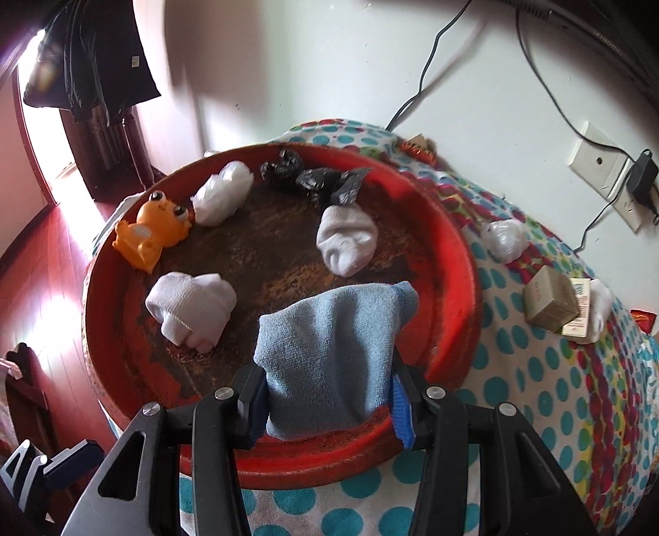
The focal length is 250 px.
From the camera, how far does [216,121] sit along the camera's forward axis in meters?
0.641

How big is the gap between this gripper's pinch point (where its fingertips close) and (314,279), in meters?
0.082

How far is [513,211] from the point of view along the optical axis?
305mm

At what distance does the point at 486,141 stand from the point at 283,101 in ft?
1.412

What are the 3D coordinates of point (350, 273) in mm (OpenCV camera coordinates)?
(17, -5, 197)

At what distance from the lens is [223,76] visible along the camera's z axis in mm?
491

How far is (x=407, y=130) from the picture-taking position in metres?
0.362

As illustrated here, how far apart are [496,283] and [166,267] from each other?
317 mm

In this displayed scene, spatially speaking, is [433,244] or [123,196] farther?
[123,196]

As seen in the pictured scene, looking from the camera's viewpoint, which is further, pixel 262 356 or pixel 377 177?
pixel 377 177

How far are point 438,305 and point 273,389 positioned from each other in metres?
0.153

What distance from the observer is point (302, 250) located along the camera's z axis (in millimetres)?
220

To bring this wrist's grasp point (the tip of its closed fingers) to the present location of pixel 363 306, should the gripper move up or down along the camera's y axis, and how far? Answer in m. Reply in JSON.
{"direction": "up", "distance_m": 0.025}

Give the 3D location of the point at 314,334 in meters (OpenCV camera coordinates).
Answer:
(-0.005, 0.021, 0.098)

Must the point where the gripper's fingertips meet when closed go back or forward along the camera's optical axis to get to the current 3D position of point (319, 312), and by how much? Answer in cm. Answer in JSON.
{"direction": "back", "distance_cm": 2.6}

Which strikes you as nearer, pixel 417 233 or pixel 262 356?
pixel 262 356

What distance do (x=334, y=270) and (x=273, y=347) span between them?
115mm

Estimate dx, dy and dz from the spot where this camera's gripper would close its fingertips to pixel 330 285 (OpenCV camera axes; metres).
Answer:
(0.001, -0.032, 0.070)

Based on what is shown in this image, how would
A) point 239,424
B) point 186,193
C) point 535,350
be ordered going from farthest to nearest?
1. point 186,193
2. point 535,350
3. point 239,424

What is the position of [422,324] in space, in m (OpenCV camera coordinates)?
(0.072, 0.034, 0.183)

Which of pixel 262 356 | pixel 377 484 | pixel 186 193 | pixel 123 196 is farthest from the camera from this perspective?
pixel 123 196

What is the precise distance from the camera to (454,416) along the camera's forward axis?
0.213 ft

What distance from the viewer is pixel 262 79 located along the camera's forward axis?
444 millimetres

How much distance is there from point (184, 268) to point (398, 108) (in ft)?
1.296

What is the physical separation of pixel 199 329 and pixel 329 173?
17.4 centimetres

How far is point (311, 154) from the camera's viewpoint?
276 millimetres

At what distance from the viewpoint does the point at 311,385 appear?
90mm
